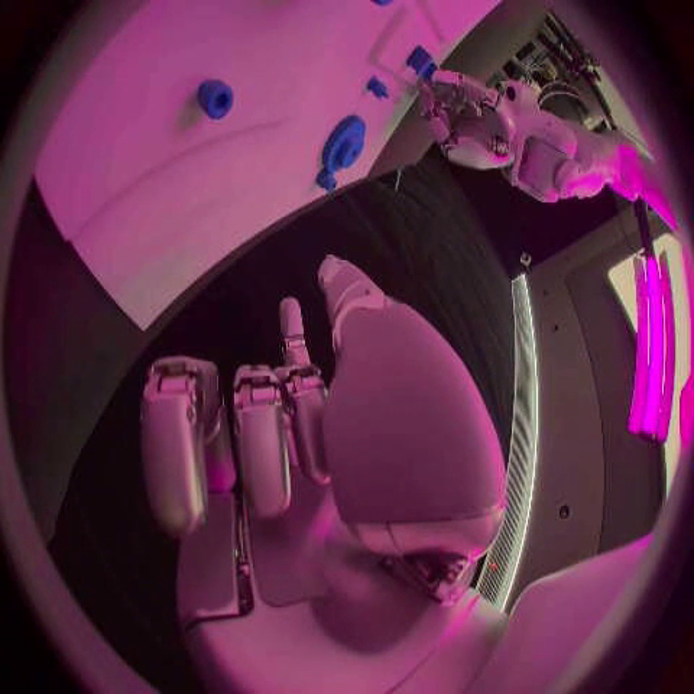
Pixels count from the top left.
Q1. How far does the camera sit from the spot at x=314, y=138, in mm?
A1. 140 millimeters

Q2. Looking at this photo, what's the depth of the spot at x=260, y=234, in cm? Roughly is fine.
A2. 20 centimeters

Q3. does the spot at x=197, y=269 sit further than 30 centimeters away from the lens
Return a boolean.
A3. False

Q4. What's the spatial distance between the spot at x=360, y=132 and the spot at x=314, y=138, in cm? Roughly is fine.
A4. 6 centimeters

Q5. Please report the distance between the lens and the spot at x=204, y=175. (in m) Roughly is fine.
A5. 0.08 meters

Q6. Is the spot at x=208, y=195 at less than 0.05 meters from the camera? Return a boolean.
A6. False

